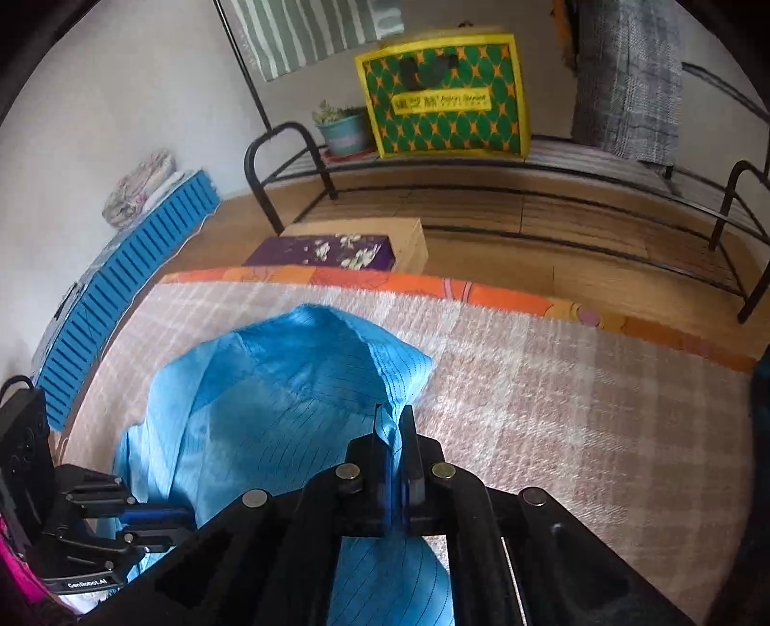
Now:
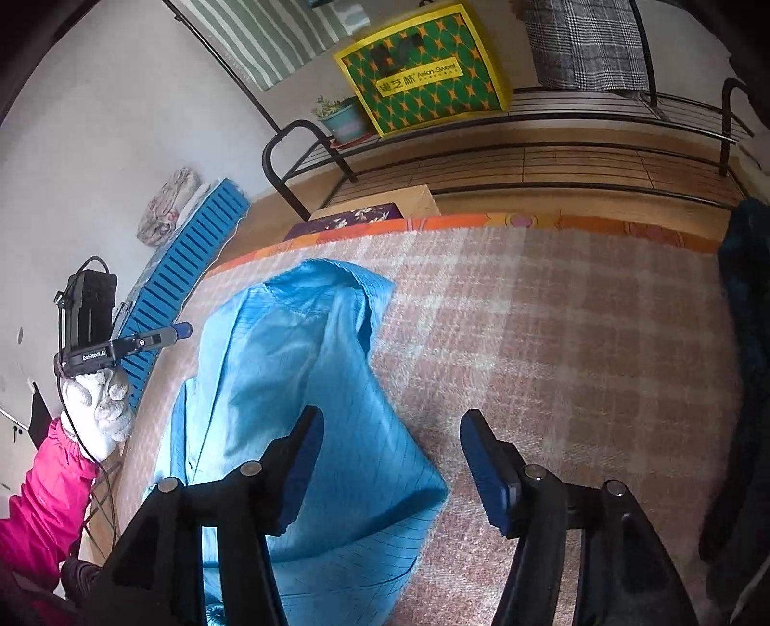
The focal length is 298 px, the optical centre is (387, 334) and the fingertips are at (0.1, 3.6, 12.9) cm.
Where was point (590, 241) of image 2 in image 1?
[656, 356]
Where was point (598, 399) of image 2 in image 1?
[660, 536]
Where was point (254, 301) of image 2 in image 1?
[225, 358]
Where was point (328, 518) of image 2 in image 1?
out of view
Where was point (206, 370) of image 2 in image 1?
[159, 437]
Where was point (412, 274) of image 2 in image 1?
[462, 369]
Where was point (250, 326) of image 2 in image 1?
[219, 392]
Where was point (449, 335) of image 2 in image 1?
[516, 470]
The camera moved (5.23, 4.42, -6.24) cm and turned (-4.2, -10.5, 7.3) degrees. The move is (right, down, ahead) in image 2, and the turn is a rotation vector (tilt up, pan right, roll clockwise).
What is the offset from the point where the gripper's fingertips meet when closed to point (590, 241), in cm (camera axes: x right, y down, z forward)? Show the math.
In image 1: (656, 356)
Lens distortion: too large to triangulate
Estimated depth: about 15.5 cm
Right of the camera: about 13.3 cm
Down from the camera: about -6.1 cm
From the fingertips = (right, down, depth) - fingertips = (13.3, -6.1, 15.5) - (0.1, 3.6, 12.9) = (13.2, -9.7, 2.6) cm
If I closed now, would that point be between the fingertips? no
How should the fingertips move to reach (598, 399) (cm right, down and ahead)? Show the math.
In image 1: (660, 536)
Lens distortion: too large to triangulate
Estimated depth: about 11.4 cm
Right of the camera: about 10.1 cm
Down from the camera: about 3.1 cm
From the fingertips = (right, down, depth) - fingertips = (10.1, 3.1, 11.4) - (0.1, 3.6, 12.9) = (10.0, -0.5, -1.5) cm
If I closed now, would that point be between the fingertips? no
